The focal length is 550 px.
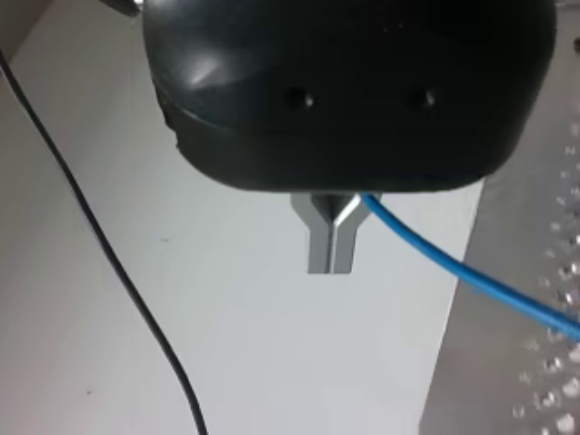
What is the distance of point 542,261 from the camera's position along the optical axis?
337mm

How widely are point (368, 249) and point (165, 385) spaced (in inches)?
6.98

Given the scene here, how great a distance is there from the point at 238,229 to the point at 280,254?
0.165ft

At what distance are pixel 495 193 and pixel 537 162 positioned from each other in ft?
0.12

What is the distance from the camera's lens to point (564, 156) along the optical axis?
0.37 m

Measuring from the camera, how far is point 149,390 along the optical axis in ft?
1.32

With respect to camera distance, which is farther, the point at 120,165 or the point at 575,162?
the point at 120,165

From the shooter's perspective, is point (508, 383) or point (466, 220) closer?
point (508, 383)

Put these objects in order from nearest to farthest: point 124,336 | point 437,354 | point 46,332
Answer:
1. point 437,354
2. point 124,336
3. point 46,332

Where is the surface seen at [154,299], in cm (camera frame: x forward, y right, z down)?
(44.5, -11.0, 6.7)

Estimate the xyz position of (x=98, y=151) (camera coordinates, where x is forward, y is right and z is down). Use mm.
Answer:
(584, -201, -70)

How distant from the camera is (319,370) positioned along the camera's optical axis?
0.36 meters

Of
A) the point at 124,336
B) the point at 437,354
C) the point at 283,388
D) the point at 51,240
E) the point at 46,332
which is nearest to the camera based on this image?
the point at 437,354

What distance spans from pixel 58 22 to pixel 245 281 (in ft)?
1.85

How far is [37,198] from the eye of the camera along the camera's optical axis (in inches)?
22.89

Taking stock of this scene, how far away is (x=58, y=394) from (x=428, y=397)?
0.946 ft

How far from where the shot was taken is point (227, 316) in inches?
16.14

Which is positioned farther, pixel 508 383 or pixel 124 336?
pixel 124 336

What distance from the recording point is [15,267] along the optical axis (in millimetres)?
535

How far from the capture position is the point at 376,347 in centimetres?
35.1

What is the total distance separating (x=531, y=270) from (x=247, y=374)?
0.20 meters

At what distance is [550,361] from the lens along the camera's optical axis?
12.02 inches

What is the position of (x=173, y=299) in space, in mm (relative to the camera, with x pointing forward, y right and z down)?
(438, -93, 66)
